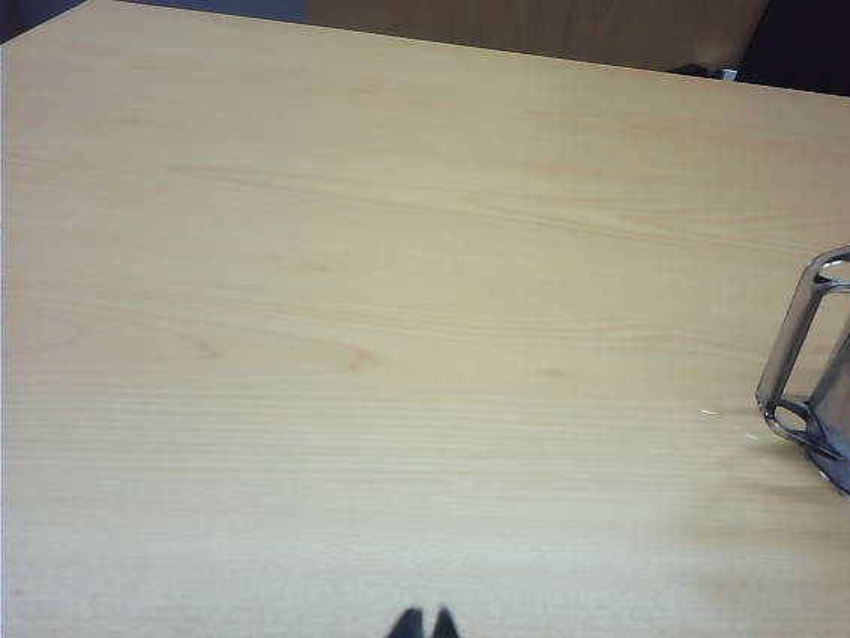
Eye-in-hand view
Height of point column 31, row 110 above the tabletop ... 0 centimetres.
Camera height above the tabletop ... 21 centimetres.
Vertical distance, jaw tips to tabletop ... 12 centimetres.
